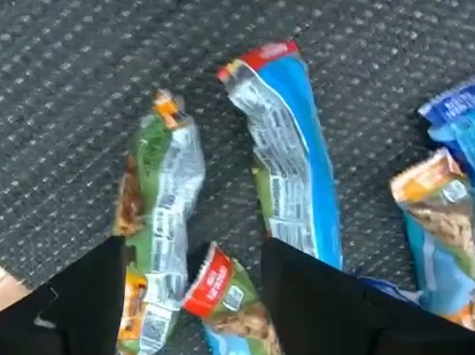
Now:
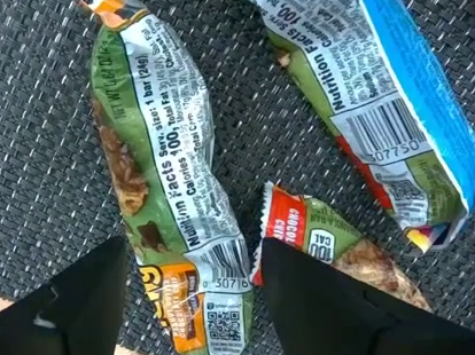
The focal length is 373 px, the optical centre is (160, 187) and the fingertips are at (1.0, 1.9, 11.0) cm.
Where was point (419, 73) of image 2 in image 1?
[325, 219]
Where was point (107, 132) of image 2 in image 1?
[131, 180]
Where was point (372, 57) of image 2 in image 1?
[305, 197]
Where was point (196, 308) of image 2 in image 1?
[138, 311]
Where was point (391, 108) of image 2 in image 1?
[304, 230]
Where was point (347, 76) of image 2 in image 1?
[287, 199]
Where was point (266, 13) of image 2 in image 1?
[257, 146]
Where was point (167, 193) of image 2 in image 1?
[154, 232]
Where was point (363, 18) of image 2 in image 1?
[307, 175]
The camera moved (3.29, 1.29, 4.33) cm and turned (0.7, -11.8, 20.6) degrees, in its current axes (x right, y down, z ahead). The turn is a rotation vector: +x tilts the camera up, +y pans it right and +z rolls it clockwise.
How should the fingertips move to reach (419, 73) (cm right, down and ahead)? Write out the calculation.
Same point in image 1: (325, 219)
Lens distortion: small
Without the rotation = (325, 219) rotated by (-0.7, 11.8, -20.6) degrees = (428, 145)
Shift in y = 145 - 73 = 72 px
Pixels from centre = 145 - 187 = -42 px
Depth = (focal length * move down - pixels from centre * move ahead) / shift = (373 * 1.29 - (-42) * 4.33) / 72 = (481.17 - (-181.86)) / 72 = 663.03 / 72 = 9.2 cm
Right of the camera = (x - centre x) * depth / focal length = (419 - 160) * 9.2 / 373 = 6.4 cm
Down from the camera = (y - centre y) * depth / focal length = (73 - 187) * 9.2 / 373 = -2.8 cm
Offset = (right, down, depth) - fingertips = (6.4, -2.8, 9.2) - (1.0, 1.9, 11.0) = (5.4, -4.7, -1.8) cm
Between the fingers? no
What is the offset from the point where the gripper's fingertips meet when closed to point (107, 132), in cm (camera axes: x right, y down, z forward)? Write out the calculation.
Same point in image 1: (131, 180)
Lens distortion: small
Without the rotation = (131, 180) rotated by (-0.7, 11.8, -20.6) degrees = (207, 181)
Shift in x = 207 - 107 = 100 px
Pixels from centre = 207 - 160 = 47 px
Depth = (focal length * move right - pixels from centre * move ahead) / shift = (373 * 3.29 - 47 * 4.33) / 100 = (1227.17 - 203.51) / 100 = 1023.66 / 100 = 10.2 cm
Right of the camera = (x - centre x) * depth / focal length = (107 - 160) * 10.2 / 373 = -1.4 cm
Down from the camera = (y - centre y) * depth / focal length = (132 - 187) * 10.2 / 373 = -1.5 cm
Offset = (right, down, depth) - fingertips = (-1.4, -1.5, 10.2) - (1.0, 1.9, 11.0) = (-2.4, -3.4, -0.8) cm
Between the fingers? no
